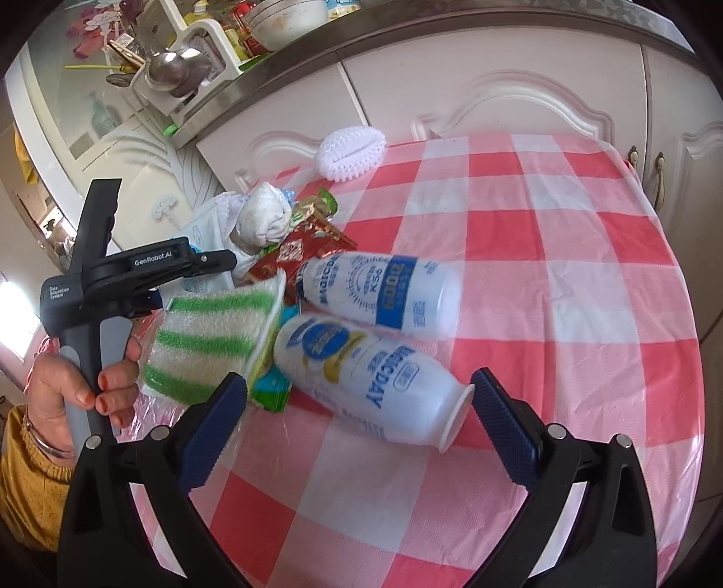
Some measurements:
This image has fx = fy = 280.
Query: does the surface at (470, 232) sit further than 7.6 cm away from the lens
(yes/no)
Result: yes
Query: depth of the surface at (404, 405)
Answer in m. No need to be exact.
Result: Depth: 0.09 m.
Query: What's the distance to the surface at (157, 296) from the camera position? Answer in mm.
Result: I'd estimate 225 mm.
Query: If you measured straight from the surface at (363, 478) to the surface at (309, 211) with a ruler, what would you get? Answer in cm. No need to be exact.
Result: Close to 20 cm.
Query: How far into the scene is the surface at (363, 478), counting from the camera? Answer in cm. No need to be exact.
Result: 11 cm from the camera.
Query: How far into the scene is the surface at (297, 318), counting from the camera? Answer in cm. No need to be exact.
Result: I'd estimate 14 cm.
